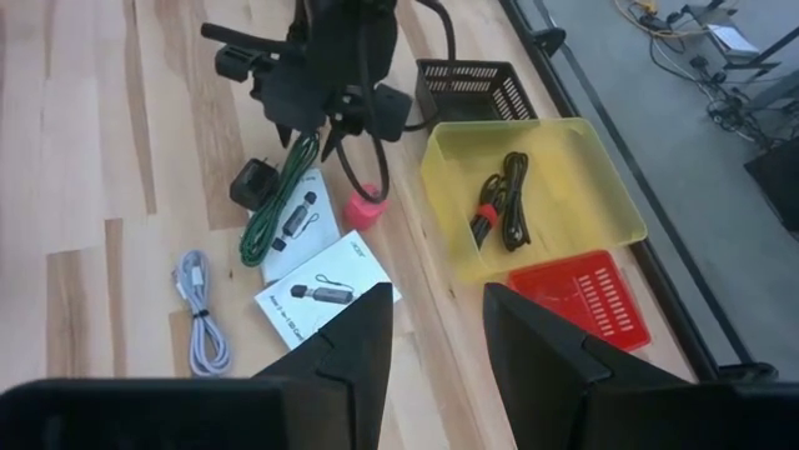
If the small black adapter at pixel (254,185) is pushed straight away from the red strap at pixel (487,211), which way does the small black adapter at pixel (254,185) slide in the image, right or left? left
If the red strap at pixel (487,211) were nudged slightly to the right from the camera's view, would the red strap at pixel (487,211) and the small black adapter at pixel (254,185) end up further apart or closer together? further apart
